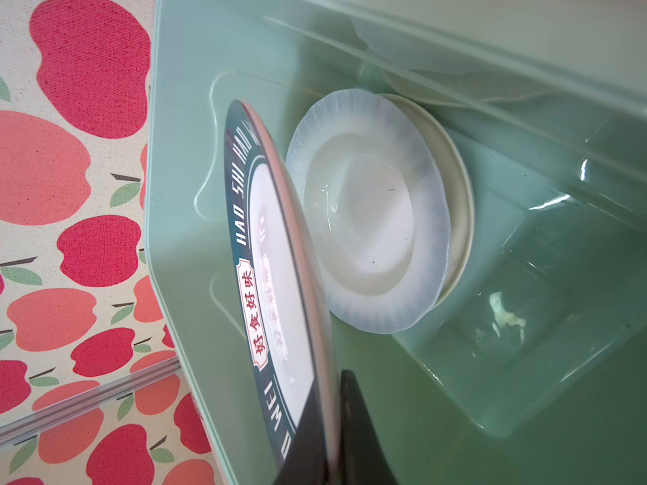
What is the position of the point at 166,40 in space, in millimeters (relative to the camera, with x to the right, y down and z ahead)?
(-114, -137, 196)

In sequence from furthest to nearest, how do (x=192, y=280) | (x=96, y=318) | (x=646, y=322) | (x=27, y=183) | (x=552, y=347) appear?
(x=96, y=318), (x=27, y=183), (x=192, y=280), (x=552, y=347), (x=646, y=322)

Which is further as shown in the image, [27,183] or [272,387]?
[27,183]

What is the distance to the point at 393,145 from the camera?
0.682 ft

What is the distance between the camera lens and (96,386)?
831 millimetres

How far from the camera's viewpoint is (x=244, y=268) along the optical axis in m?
0.207

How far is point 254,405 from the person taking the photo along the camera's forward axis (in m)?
0.217

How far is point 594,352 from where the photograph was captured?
189mm

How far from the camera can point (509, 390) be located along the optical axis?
0.754ft

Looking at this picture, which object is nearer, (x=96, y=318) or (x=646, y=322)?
(x=646, y=322)

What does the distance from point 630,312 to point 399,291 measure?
5.79 inches

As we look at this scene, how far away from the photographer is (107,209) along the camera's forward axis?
0.546 metres

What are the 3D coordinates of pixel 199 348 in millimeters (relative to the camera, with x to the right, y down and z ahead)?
(-106, 85, 238)

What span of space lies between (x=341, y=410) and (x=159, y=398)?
41.05 inches

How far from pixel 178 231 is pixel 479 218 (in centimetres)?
28.7

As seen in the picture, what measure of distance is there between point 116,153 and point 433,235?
565mm

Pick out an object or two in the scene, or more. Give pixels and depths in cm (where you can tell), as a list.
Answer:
- clear glass plate (368,234)
- white plate (461,209): 21.2 cm

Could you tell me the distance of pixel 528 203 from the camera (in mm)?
204
